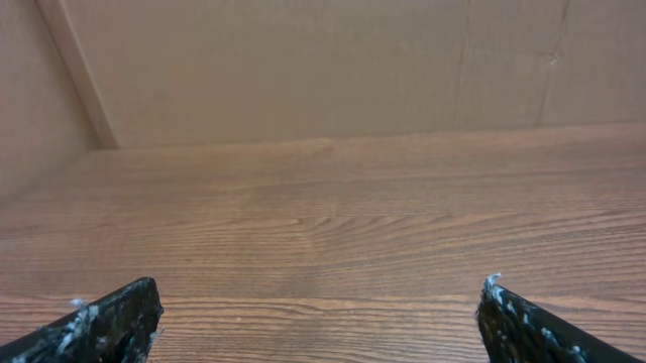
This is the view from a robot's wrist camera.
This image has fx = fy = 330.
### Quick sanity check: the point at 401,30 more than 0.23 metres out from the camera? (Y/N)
Y

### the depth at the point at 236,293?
0.317 metres

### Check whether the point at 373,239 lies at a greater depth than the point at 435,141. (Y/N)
N

